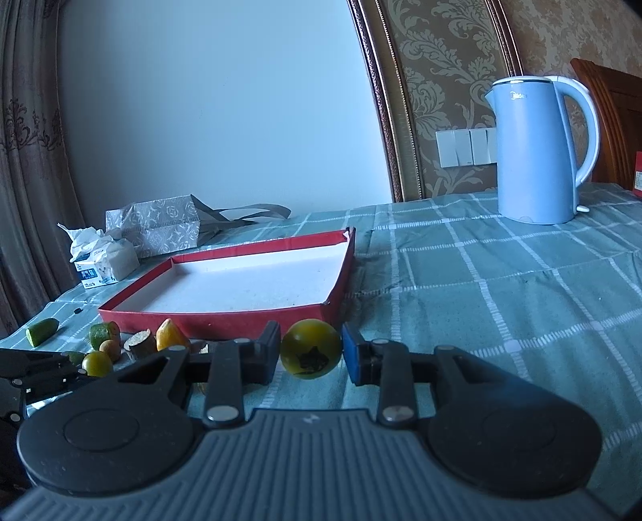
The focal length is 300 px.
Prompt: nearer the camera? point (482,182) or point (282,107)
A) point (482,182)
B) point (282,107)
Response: A

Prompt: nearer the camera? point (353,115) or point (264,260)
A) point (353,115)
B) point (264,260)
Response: B

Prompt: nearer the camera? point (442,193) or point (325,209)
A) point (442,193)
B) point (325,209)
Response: A

